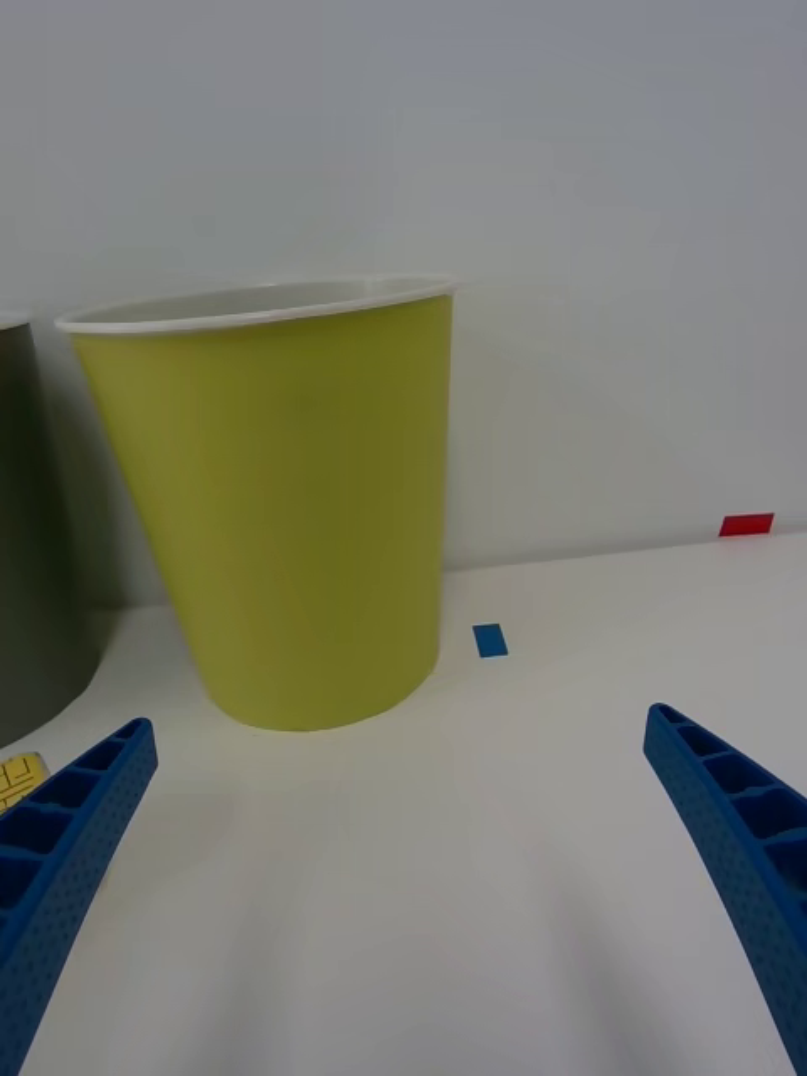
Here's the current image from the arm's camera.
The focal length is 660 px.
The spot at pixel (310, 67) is 346 mm above the tabletop.
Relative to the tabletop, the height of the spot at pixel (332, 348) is 214 mm.
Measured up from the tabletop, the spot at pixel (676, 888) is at 0 mm.
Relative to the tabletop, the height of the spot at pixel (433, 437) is 159 mm.
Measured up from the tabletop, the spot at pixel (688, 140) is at 293 mm.
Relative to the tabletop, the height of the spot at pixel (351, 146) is 304 mm.
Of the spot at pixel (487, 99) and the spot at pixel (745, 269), the spot at pixel (487, 99) is higher.
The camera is 255 mm above the tabletop.
